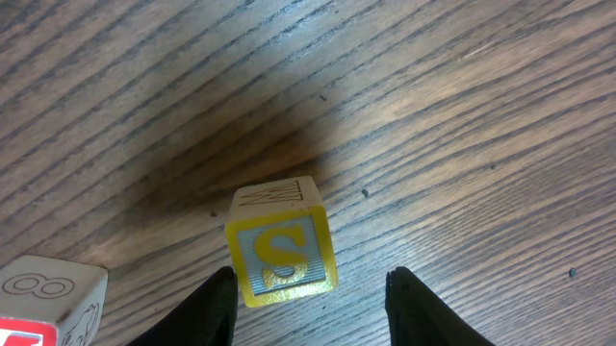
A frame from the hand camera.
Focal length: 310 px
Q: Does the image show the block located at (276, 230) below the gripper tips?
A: No.
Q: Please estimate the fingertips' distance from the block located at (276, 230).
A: Around 20 millimeters, I'd say.
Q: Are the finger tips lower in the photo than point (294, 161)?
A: Yes.
